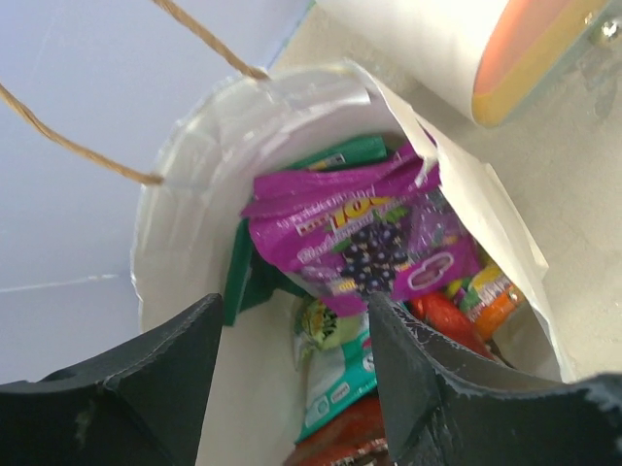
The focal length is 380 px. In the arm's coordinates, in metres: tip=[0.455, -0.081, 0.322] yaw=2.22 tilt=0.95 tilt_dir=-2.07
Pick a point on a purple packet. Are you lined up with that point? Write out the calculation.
Purple packet: pixel (355, 233)
Where the gripper would land if lowered vertically: (403, 271)
Offset right in the image: about -0.022 m
Offset up in the image: about 0.028 m
Image right, in the arm's axes = (cos(yaw), sin(yaw)) = (cos(2.22), sin(2.22)) = (-0.605, 0.797)
Image up, in the arm's axes = (-sin(yaw), cos(yaw)) = (-0.797, -0.605)
Move = offset right * image right + offset up * image up = -0.022 * (-0.605, 0.797) + 0.028 * (-0.797, -0.605) = (-0.009, -0.034) m
Goal = tip + move = (0.455, -0.081) + (-0.009, -0.034) = (0.446, -0.115) m
Length of the move = sqrt((-0.009)^2 + (-0.034)^2) = 0.035 m
Lined up (within 0.02 m)? 0.035 >= 0.02, so no
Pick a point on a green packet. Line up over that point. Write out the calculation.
Green packet: pixel (254, 279)
Where the gripper would land if lowered vertically: (403, 271)
Offset right in the image: about -0.112 m
Offset up in the image: about -0.009 m
Image right, in the arm's axes = (cos(yaw), sin(yaw)) = (cos(2.22), sin(2.22)) = (-0.605, 0.797)
Image up, in the arm's axes = (-sin(yaw), cos(yaw)) = (-0.797, -0.605)
Move = offset right * image right + offset up * image up = -0.112 * (-0.605, 0.797) + (-0.009) * (-0.797, -0.605) = (0.075, -0.084) m
Goal = tip + move = (0.455, -0.081) + (0.075, -0.084) = (0.530, -0.165) m
Length of the move = sqrt(0.075^2 + (-0.084)^2) = 0.113 m
Already lined up (within 0.02 m)? 0.113 >= 0.02, so no
